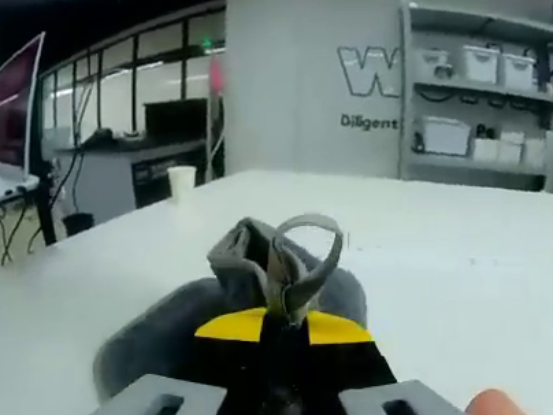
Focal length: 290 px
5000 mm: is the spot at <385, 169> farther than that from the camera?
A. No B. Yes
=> A
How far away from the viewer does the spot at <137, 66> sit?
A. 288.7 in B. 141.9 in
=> B
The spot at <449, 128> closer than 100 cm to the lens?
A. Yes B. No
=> B
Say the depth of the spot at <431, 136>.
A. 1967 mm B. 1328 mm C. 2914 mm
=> A
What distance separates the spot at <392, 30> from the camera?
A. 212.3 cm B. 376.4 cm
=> A
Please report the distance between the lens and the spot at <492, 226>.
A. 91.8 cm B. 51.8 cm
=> B
